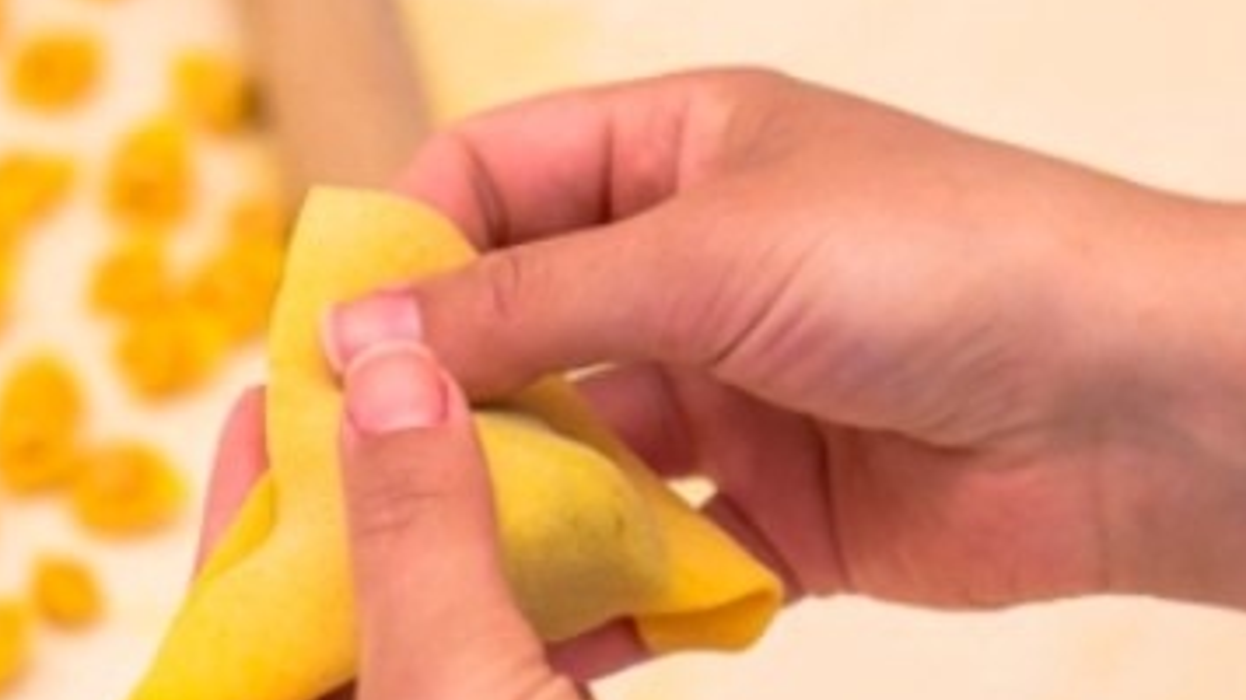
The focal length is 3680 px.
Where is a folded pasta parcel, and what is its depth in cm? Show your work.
Pixel: (533, 477)
Edge pixels: (225, 533), (673, 491)
Apparent span = √((673 - 225)² + (533 - 491)²) = 450 px
Physical span ≈ 7.6 cm
Depth = focal length × physical span / apparent span = 3680 × 7.6 / 450 = 62.2 cm
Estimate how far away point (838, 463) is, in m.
0.699
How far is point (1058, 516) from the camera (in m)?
0.664
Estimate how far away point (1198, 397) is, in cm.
63.9
